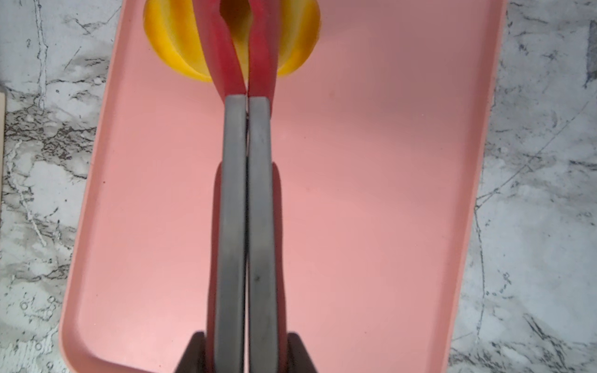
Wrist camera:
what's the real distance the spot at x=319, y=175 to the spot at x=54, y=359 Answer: About 238 millimeters.
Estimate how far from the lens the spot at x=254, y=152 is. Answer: About 93 millimeters.
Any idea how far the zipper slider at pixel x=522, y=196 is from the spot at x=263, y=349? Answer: No zipper slider in this image.
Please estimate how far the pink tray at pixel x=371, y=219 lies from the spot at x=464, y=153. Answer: About 80 millimeters.
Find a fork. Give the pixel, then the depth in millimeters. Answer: Not in frame.
